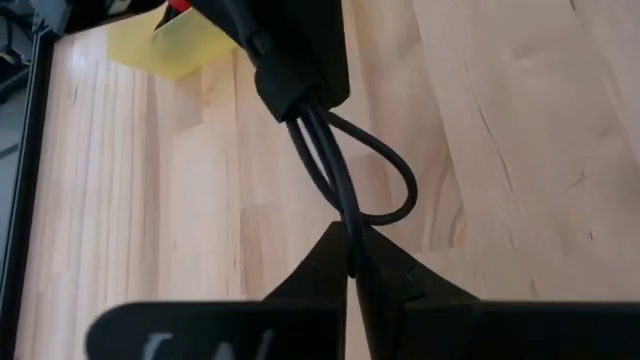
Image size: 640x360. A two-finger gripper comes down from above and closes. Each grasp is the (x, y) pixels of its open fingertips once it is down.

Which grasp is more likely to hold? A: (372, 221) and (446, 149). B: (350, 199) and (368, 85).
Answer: B

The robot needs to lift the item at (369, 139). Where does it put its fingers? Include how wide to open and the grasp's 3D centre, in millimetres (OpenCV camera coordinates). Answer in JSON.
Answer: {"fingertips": [[327, 155], [380, 174]], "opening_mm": 27, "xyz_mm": [13, -8, 142]}

